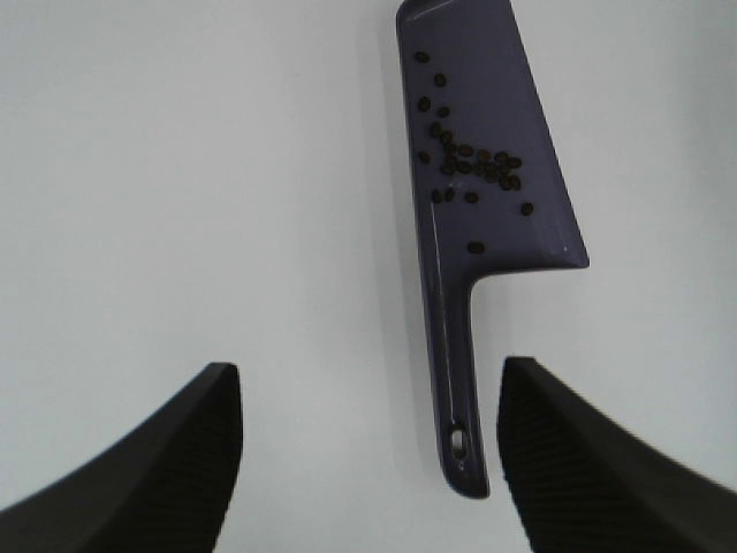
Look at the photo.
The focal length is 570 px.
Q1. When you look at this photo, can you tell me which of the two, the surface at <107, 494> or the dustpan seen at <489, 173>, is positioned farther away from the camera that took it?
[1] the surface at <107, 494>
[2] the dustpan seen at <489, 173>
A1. [2] the dustpan seen at <489, 173>

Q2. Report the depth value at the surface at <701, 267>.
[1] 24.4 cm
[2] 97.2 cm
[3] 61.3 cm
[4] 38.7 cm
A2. [4] 38.7 cm

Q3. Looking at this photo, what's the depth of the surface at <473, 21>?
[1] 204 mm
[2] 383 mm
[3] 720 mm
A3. [2] 383 mm

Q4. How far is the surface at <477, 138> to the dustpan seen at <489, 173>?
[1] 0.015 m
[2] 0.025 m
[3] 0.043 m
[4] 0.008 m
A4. [2] 0.025 m

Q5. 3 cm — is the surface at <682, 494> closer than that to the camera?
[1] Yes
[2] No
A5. [2] No

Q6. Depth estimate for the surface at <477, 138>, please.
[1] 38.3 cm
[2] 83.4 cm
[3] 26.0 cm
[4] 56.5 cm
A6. [1] 38.3 cm

